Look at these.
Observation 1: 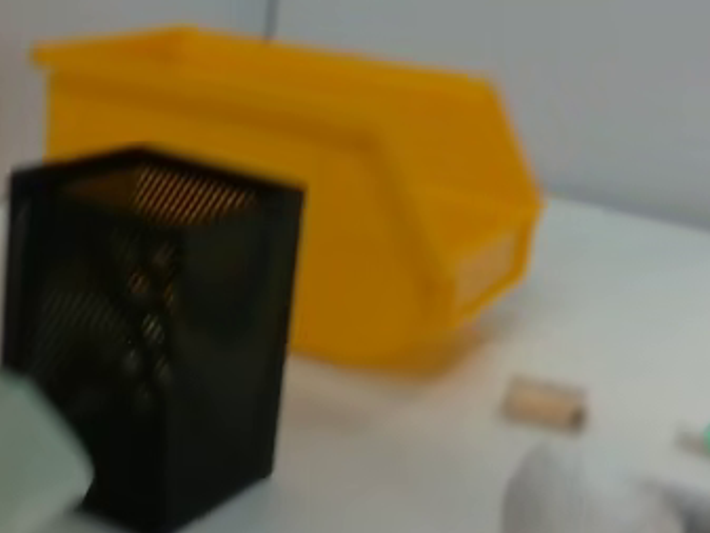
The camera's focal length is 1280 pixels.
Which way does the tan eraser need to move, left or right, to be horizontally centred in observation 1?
Left
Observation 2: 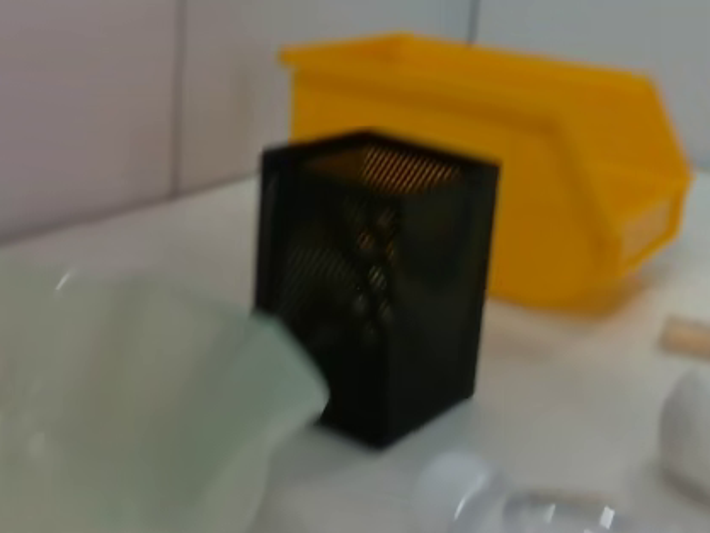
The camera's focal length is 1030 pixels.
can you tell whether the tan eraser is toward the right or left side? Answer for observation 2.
Right
